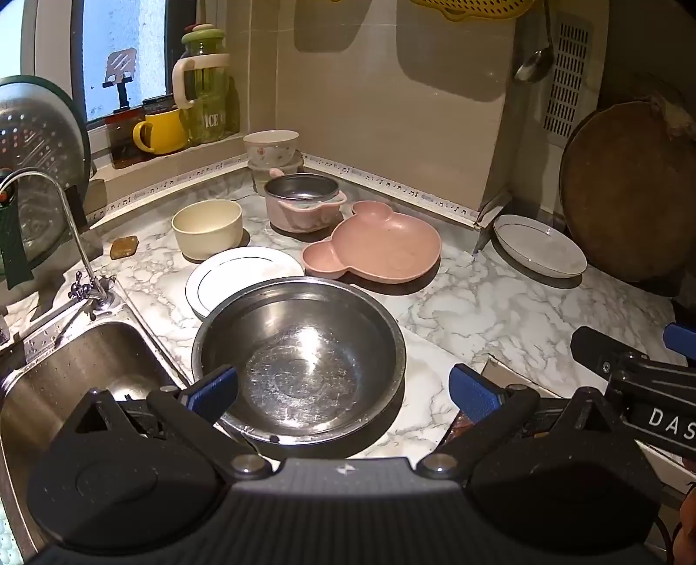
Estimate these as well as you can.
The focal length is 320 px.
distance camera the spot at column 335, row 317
Approximately 34.6cm
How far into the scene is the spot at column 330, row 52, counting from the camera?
Approximately 49.6cm
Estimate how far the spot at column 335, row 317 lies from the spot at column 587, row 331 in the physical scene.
Approximately 37.4cm
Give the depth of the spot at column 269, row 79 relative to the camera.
Approximately 59.1cm
